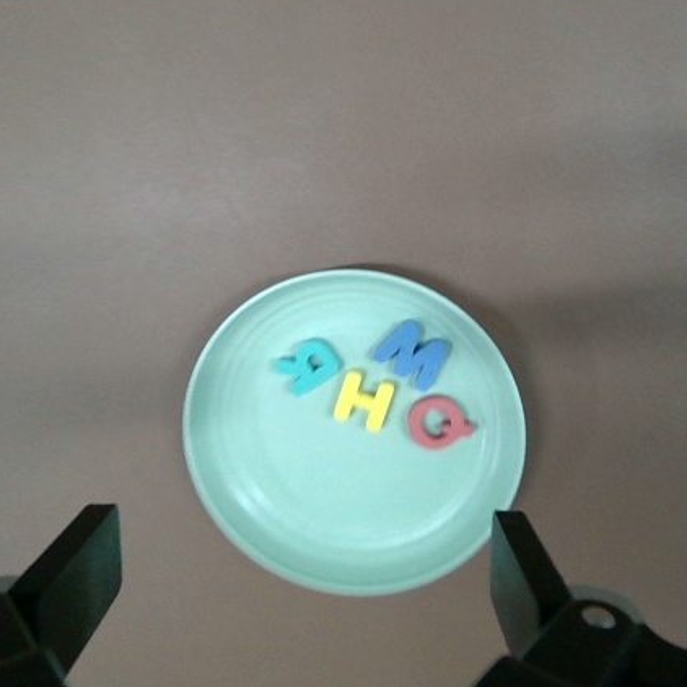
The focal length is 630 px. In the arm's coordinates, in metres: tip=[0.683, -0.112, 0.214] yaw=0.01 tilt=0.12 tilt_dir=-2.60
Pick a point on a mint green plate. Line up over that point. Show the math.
Mint green plate: at (347, 508)
Going straight down, the gripper lands at: (368, 352)
Error right in the image: about -0.016 m
Error up in the image: about -0.102 m
Image right, in the arm's axes = (cos(yaw), sin(yaw)) = (cos(0.01), sin(0.01)) = (1.000, 0.010)
Image up, in the arm's axes = (-sin(yaw), cos(yaw)) = (-0.010, 1.000)
Move = error right * image right + error up * image up = -0.016 * (1.000, 0.010) + (-0.102) * (-0.010, 1.000) = (-0.015, -0.102) m
Target = tip + move = (0.683, -0.112) + (-0.015, -0.102) = (0.668, -0.214) m
Distance to move = sqrt((-0.015)^2 + (-0.102)^2) = 0.103 m
Lined up to begin with (within 0.02 m)? 0.103 >= 0.02, so no
